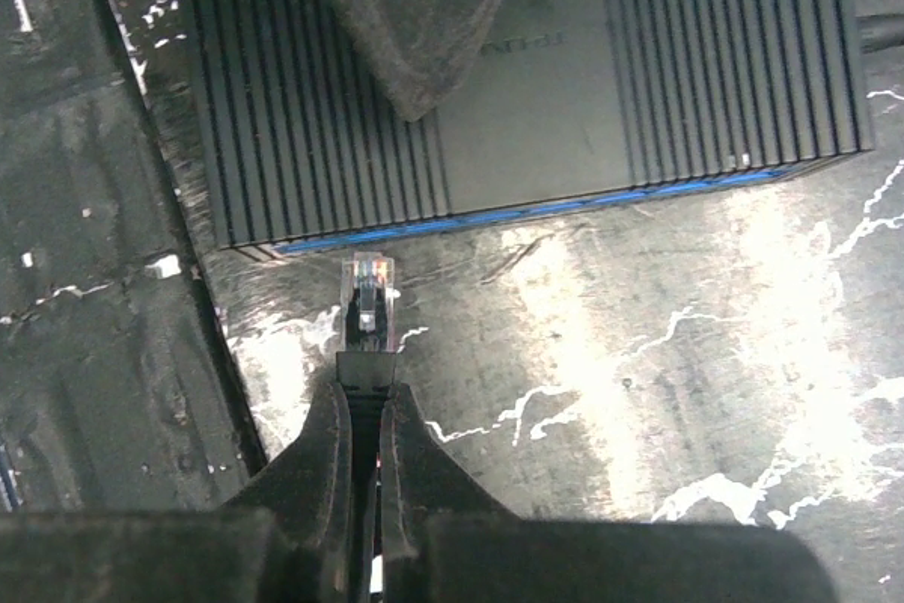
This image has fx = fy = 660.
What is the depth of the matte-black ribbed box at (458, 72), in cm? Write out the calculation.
Actual size ≈ 13.8 cm
Opposite edges: (199, 108), (853, 19)
Size in the image = √((853 − 199)² + (108 − 19)²) = 660 px
Depth = focal length × actual size / size in the image = 660 × 13.8 / 660 = 13.8 cm
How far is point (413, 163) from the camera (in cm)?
13.8
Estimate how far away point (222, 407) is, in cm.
16.8
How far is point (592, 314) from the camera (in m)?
0.16
